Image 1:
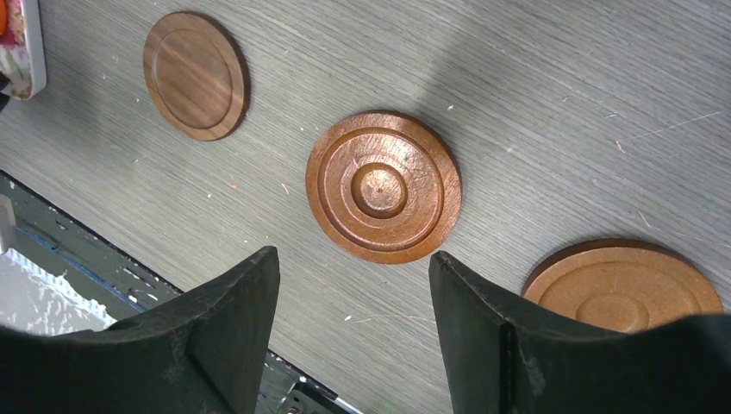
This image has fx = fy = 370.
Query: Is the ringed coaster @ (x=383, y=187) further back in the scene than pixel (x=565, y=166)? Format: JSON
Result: {"estimate": true}
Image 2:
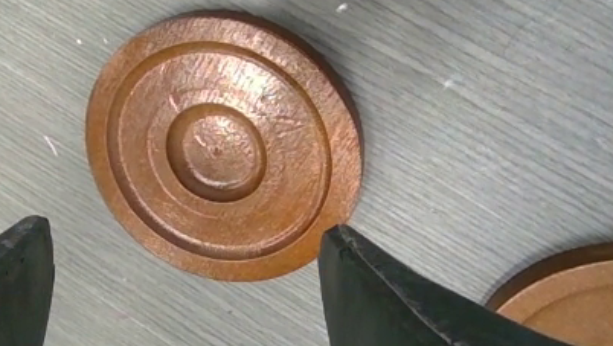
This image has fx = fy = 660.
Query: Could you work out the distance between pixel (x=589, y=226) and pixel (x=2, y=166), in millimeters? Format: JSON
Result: {"estimate_mm": 238}
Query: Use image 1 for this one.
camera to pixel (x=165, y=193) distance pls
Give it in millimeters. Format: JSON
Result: {"estimate_mm": 336}
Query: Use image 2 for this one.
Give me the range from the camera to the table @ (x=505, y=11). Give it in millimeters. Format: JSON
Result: {"estimate_mm": 219}
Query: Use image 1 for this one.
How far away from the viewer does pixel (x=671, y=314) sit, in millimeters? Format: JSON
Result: {"estimate_mm": 226}
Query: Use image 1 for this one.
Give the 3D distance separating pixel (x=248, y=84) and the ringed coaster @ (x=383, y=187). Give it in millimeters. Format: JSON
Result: {"estimate_mm": 119}
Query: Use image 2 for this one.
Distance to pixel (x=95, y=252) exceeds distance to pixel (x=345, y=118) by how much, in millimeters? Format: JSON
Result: {"estimate_mm": 61}
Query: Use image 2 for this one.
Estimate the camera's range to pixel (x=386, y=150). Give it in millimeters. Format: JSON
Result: {"estimate_mm": 247}
